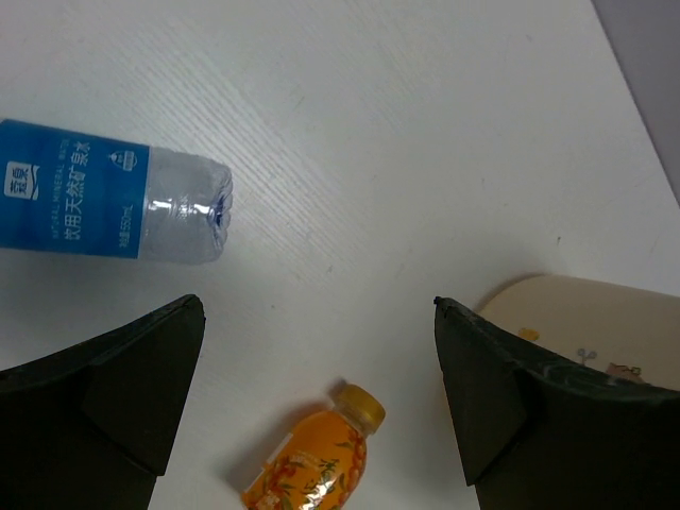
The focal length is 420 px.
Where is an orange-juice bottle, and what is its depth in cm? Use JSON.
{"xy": [313, 458], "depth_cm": 28.8}
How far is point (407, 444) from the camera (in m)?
0.39
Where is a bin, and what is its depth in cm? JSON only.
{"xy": [574, 308], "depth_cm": 32.4}
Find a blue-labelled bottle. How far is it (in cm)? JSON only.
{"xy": [107, 207], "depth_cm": 19.8}
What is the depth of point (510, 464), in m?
0.09
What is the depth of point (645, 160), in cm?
46.4
